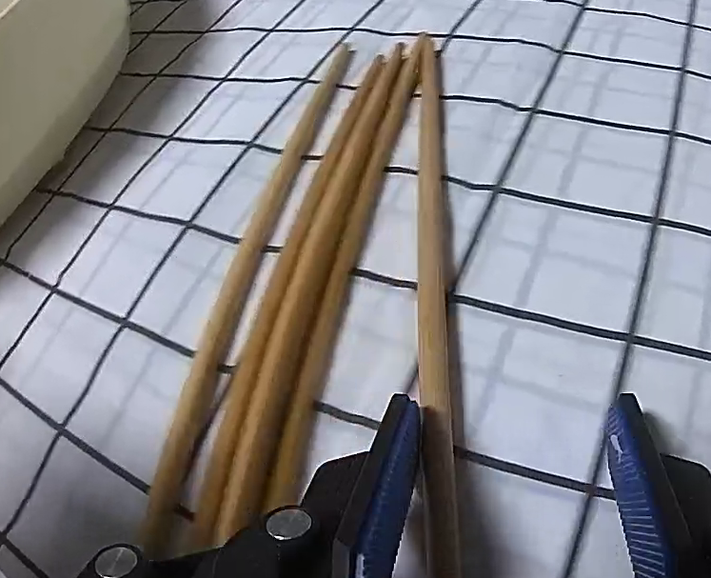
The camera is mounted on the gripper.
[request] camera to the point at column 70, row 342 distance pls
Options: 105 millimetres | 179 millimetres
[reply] 179 millimetres
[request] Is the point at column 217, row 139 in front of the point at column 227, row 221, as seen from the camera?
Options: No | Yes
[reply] No
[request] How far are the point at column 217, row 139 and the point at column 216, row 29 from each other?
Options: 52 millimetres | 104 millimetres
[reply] 104 millimetres
